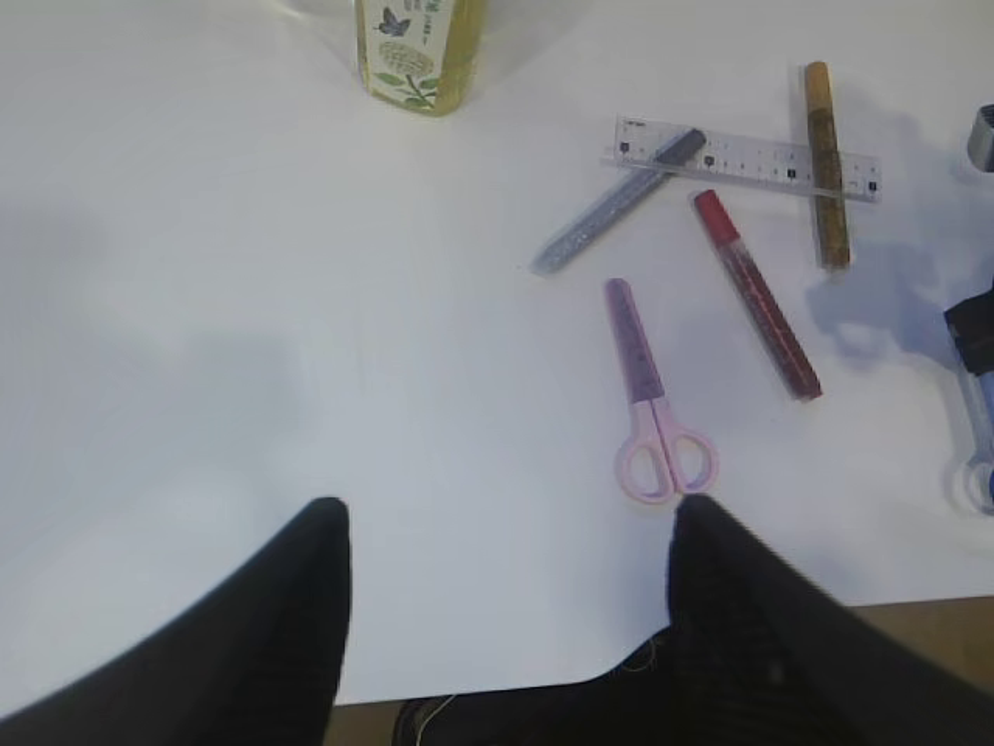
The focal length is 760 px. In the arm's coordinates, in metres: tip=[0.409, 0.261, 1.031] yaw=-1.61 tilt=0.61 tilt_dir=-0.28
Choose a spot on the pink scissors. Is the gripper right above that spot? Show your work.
Pink scissors: at (653, 420)
Going straight down, the gripper lands at: (416, 527)
Error right in the image ~ 0.123 m
Error up in the image ~ 0.056 m
Image right, in the arm's axes = (cos(yaw), sin(yaw)) = (cos(-1.61), sin(-1.61)) = (-0.039, -0.999)
Image up, in the arm's axes = (-sin(yaw), cos(yaw)) = (0.999, -0.039)
Move = error right * image right + error up * image up = 0.123 * (-0.039, -0.999) + 0.056 * (0.999, -0.039) = (0.051, -0.125) m
New position = tip + move = (0.409, 0.261) + (0.051, -0.125) = (0.460, 0.136) m
Distance to move = sqrt(0.051**2 + (-0.125)**2) = 0.135 m
Lined up (within 0.02 m)? 0.135 >= 0.02, so no
